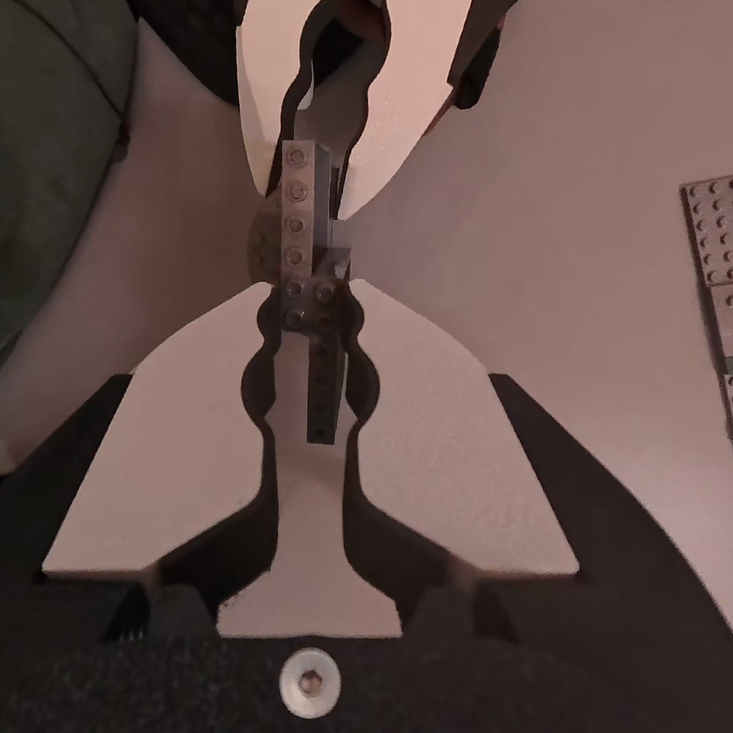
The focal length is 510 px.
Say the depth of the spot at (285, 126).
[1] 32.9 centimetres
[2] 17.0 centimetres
[2] 17.0 centimetres

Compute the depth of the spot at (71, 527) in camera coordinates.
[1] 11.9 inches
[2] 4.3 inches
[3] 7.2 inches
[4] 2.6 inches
[4] 2.6 inches

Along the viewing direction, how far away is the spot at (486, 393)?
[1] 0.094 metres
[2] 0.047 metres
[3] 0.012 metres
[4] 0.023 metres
[1] 0.094 metres

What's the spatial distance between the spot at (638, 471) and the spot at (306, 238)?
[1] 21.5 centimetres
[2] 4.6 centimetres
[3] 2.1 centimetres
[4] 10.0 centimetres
[1] 21.5 centimetres

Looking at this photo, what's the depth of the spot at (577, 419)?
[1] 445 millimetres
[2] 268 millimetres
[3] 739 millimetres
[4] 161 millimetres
[2] 268 millimetres

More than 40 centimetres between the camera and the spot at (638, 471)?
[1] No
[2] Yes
[1] No

